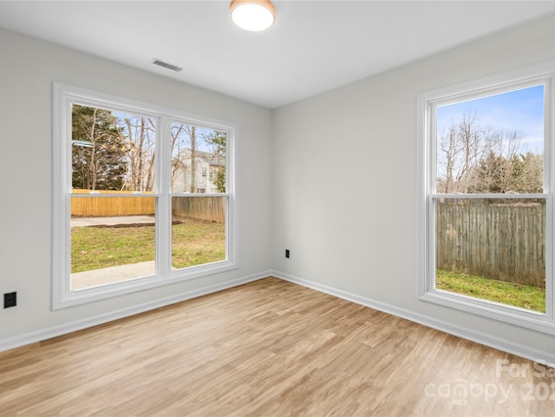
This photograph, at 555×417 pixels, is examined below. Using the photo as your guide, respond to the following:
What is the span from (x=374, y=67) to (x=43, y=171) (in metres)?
3.40

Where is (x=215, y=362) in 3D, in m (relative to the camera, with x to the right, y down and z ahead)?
(-0.48, 1.19, 2.15)

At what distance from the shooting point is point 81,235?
2814 millimetres

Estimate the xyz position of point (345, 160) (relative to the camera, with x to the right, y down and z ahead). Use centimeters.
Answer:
(86, -61, 346)

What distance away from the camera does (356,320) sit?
9.34ft

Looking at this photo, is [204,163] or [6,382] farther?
[204,163]

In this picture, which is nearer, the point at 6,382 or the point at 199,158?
the point at 6,382

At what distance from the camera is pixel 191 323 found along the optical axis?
9.18ft

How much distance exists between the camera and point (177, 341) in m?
2.46

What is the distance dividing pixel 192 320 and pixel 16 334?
142 cm

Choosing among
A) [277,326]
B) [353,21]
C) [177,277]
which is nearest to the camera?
[353,21]

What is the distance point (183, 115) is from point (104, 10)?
1360 mm

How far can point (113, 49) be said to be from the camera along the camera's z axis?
267cm

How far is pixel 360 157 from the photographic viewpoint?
3.30 m

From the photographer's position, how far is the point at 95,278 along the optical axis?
290 centimetres

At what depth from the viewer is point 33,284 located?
2.48m

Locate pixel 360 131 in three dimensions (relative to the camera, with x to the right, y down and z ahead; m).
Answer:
(1.00, -0.92, 3.29)

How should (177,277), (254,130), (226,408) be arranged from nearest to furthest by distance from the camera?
(226,408) → (177,277) → (254,130)

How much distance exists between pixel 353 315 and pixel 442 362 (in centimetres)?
97

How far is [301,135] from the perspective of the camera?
4.01 meters

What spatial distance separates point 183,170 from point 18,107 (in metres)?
1.57

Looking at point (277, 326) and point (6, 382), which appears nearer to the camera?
point (6, 382)

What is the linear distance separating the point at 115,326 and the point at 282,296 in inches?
72.4
